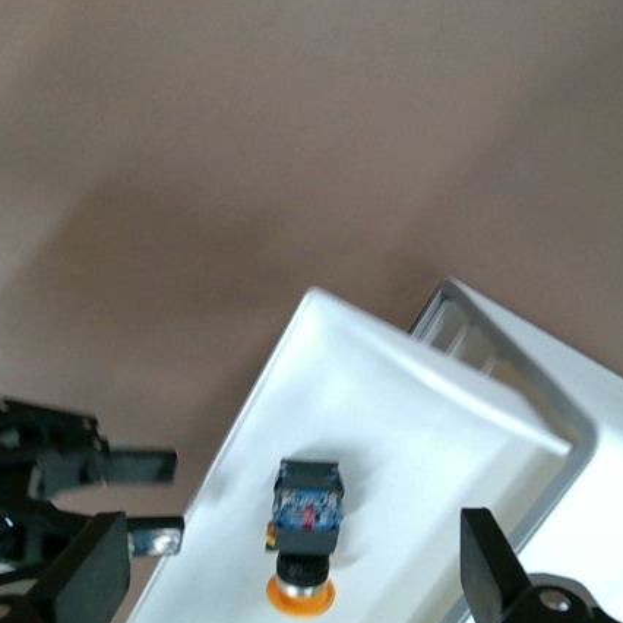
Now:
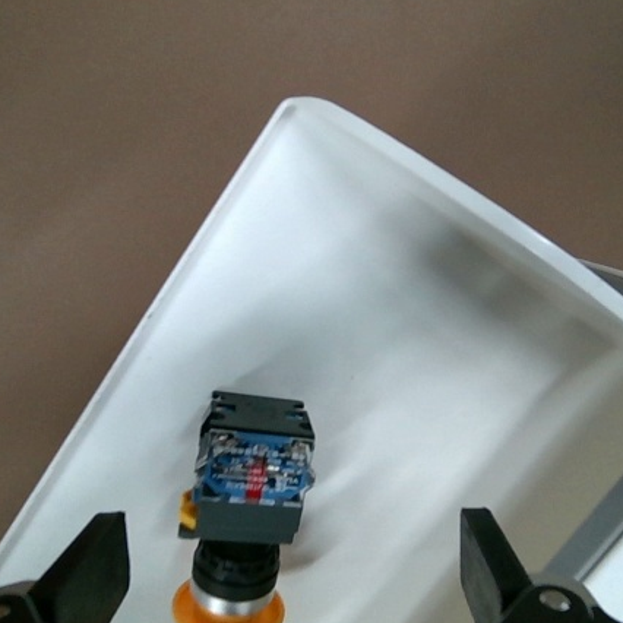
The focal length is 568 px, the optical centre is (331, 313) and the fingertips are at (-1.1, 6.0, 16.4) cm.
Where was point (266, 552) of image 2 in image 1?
[319, 558]
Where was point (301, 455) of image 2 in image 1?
[335, 501]
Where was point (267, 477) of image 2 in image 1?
[315, 515]
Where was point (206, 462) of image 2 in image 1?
[278, 508]
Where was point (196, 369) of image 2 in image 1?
[270, 447]
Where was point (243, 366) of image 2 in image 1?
[299, 443]
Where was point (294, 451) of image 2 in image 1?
[330, 499]
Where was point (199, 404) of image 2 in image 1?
[273, 467]
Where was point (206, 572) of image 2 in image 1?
[284, 571]
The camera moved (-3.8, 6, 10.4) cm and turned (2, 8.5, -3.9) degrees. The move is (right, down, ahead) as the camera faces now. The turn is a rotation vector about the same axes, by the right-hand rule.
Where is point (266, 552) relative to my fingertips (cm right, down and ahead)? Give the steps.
In image 1: (319, 558)
Lens distortion: small
With the camera's turn undone = (319, 558) rotated by (-2, -8.5, 3.9) degrees = (215, 582)
Shift in x = 215 - 266 = -51 px
Pixels from centre = 215 - 331 = -116 px
Depth = (focal length × move right - pixels from centre × move ahead) / shift = (568 × (-3.8) - (-116) × 10.4) / (-51) = (-2158.4 - (-1206.4)) / (-51) = -952 / (-51) = 18.7 cm
Right of the camera = (x - centre x) × depth / focal length = (266 - 331) × 18.7 / 568 = -2.1 cm
Down from the camera = (y - centre y) × depth / focal length = (552 - 313) × 18.7 / 568 = 7.9 cm
Offset = (right, down, depth) - fingertips = (-2.1, 7.9, 18.7) - (-1.1, 6.0, 16.4) = (-1.0, 1.9, 2.3) cm
Would closing now pinch that exact spot? no
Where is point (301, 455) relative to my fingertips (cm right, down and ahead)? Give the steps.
In image 1: (335, 501)
Lens distortion: small
With the camera's turn undone = (335, 501) rotated by (-2, -8.5, 3.9) degrees = (236, 523)
Shift in y = 523 - 455 = 68 px
Pixels from centre = 523 - 313 = 210 px
Depth = (focal length × move down - pixels from centre × move ahead) / shift = (568 × 6 - 210 × 10.4) / 68 = (3408 - 2184) / 68 = 1224 / 68 = 18.0 cm
Right of the camera = (x - centre x) × depth / focal length = (301 - 331) × 18.0 / 568 = -1.0 cm
Down from the camera = (y - centre y) × depth / focal length = (455 - 313) × 18.0 / 568 = 4.5 cm
Offset = (right, down, depth) - fingertips = (-1.0, 4.5, 18.0) - (-1.1, 6.0, 16.4) = (0.1, -1.5, 1.6) cm
Would closing now pinch that exact spot? no
